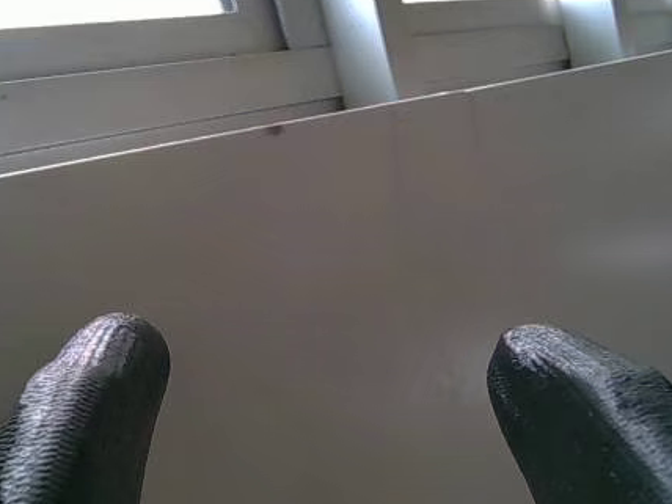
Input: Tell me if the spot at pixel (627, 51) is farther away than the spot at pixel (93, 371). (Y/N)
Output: Y
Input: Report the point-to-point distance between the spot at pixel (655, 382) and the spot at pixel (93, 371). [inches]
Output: roughly 2.6 inches
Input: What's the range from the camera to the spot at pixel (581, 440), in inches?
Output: Roughly 2.9 inches.
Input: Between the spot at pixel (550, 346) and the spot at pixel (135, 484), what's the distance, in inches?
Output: Roughly 2.3 inches in a straight line.
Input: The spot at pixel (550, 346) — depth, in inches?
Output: I'd say 3.4 inches.
